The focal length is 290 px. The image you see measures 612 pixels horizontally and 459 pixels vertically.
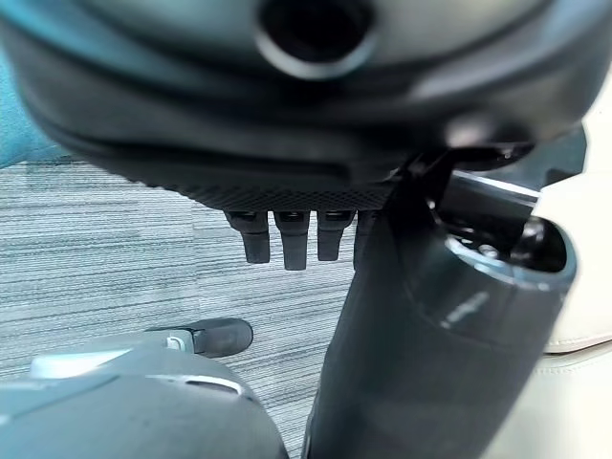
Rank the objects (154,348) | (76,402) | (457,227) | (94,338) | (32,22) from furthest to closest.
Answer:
(94,338)
(154,348)
(76,402)
(457,227)
(32,22)

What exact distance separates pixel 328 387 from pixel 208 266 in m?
0.529

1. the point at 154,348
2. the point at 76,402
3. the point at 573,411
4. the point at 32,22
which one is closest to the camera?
the point at 32,22

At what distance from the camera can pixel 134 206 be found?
0.543 meters

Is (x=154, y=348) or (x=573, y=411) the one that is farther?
(x=573, y=411)

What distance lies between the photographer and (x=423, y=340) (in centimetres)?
6.2

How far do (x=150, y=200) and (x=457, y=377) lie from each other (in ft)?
2.003

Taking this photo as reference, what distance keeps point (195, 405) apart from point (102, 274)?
56.1cm

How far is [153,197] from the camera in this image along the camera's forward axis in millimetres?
553

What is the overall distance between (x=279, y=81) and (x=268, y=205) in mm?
44

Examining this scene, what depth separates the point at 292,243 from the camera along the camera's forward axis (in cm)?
15.9

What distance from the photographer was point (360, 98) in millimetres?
48

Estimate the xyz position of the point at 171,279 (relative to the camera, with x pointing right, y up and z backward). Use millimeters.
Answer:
(-280, -75, -549)

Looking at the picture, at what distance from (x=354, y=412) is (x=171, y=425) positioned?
0.055 metres

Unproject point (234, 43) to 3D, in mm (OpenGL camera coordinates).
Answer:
(-13, 29, -43)

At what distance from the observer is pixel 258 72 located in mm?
46

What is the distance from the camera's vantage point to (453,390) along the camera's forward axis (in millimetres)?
64

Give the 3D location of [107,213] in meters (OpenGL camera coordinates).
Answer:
(-0.388, 0.048, -0.531)

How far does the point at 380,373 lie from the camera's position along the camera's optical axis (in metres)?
0.069

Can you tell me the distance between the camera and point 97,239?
1.718 ft

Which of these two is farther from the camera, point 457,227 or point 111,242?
point 111,242

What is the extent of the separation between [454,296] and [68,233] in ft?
2.154

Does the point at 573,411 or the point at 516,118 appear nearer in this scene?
the point at 516,118
